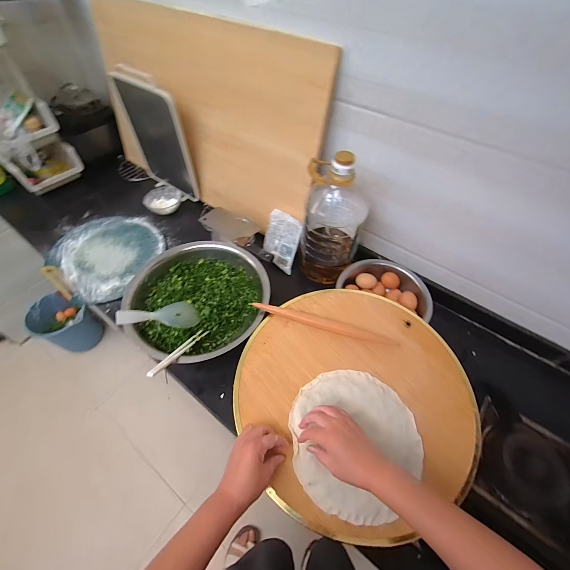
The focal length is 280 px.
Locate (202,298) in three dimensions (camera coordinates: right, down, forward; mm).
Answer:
(-212, 36, 731)

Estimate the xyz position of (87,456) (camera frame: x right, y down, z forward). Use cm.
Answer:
(-91.0, 79.2, 130.4)

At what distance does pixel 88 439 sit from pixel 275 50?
1.700 m

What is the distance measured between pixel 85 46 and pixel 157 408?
1.518 m

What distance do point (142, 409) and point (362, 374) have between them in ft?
4.137

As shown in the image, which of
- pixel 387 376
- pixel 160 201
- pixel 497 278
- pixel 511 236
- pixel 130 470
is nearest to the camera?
pixel 387 376

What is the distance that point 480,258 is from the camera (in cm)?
69.8

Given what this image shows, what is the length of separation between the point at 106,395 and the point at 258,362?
1.248 metres

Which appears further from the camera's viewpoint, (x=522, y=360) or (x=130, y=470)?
(x=130, y=470)

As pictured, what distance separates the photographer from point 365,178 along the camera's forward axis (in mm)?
720

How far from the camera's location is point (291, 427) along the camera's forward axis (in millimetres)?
509

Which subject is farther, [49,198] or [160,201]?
[49,198]

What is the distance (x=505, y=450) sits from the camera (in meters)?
0.545

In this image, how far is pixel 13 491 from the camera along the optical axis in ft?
3.948

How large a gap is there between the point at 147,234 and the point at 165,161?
0.360 m

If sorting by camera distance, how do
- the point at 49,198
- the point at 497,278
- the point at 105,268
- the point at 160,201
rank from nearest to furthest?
the point at 497,278 → the point at 105,268 → the point at 160,201 → the point at 49,198

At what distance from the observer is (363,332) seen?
63.2 cm

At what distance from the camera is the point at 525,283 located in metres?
0.658

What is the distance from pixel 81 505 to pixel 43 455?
30.1cm

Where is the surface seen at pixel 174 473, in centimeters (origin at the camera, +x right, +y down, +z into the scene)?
(-48.5, 82.9, 124.8)

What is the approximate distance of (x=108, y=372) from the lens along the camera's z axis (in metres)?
1.466

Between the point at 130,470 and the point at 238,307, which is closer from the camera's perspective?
the point at 238,307

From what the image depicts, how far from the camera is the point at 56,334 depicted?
1.408 metres
